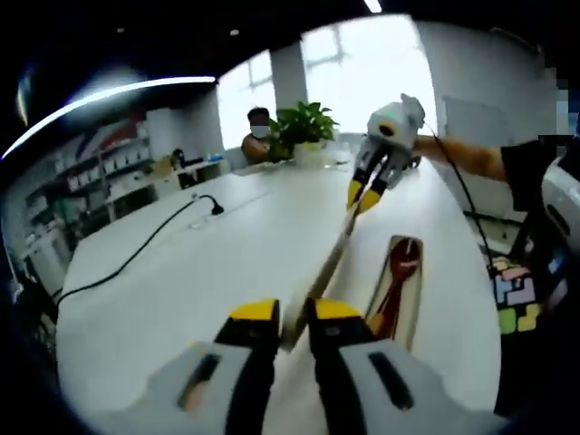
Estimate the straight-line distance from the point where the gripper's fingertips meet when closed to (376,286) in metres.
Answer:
0.13

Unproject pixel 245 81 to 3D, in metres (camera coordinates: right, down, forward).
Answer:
(-0.971, -2.584, 2.901)

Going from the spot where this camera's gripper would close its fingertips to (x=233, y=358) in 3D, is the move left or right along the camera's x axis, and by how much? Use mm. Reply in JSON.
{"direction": "left", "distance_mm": 19}

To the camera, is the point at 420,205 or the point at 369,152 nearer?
the point at 369,152

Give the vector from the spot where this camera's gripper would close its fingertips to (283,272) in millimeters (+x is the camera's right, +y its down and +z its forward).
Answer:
(-14, 28, 124)

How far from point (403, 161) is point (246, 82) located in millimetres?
3774

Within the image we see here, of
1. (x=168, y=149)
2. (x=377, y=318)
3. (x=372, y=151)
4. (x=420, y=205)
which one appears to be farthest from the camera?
(x=168, y=149)

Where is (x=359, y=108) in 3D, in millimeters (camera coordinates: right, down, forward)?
(852, -1419, 2134)

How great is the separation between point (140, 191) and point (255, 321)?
321.3cm

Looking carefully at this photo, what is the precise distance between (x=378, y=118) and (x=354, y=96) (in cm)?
247.1

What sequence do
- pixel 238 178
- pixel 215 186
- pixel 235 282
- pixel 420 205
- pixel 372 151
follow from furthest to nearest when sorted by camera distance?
pixel 238 178 → pixel 215 186 → pixel 420 205 → pixel 372 151 → pixel 235 282

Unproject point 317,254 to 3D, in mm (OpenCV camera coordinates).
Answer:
(33, 59, 279)

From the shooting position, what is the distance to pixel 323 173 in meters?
0.81

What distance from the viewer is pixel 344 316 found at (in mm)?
80

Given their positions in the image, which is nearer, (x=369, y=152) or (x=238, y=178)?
(x=369, y=152)

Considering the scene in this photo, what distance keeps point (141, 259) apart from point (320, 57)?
3.05 meters

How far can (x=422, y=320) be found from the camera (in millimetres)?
137

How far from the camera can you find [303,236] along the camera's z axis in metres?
0.33

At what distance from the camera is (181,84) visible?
3.10 meters

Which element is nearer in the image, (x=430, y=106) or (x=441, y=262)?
(x=441, y=262)

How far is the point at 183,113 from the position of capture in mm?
3946

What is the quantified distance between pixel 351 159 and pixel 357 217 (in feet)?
3.00

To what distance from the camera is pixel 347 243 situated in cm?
29.4

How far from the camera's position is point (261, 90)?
280.9 centimetres

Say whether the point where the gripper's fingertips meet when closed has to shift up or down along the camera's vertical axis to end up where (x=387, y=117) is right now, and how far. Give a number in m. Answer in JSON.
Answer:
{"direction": "up", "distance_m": 0.179}

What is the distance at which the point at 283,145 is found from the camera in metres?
0.97

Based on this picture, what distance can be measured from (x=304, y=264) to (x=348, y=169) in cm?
68.8
